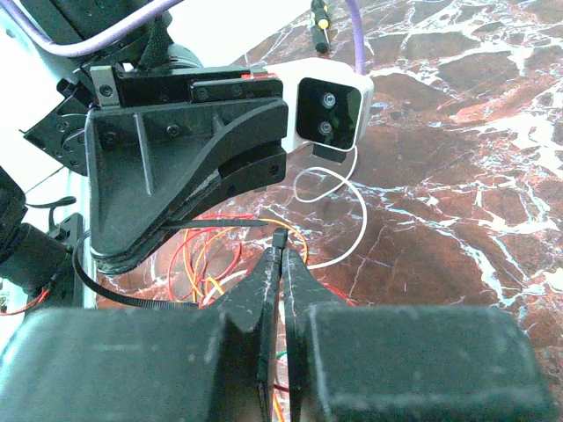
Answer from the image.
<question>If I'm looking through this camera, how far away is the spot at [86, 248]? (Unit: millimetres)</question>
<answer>433 mm</answer>
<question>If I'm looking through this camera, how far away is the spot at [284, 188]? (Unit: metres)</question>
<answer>0.343 m</answer>
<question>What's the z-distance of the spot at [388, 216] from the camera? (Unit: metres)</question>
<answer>0.270 m</answer>
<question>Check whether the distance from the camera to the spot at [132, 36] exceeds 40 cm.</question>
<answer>no</answer>
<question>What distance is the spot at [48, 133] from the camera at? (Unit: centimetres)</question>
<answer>24.0 cm</answer>
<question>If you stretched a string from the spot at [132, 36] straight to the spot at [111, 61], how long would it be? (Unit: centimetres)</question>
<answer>2.1 cm</answer>
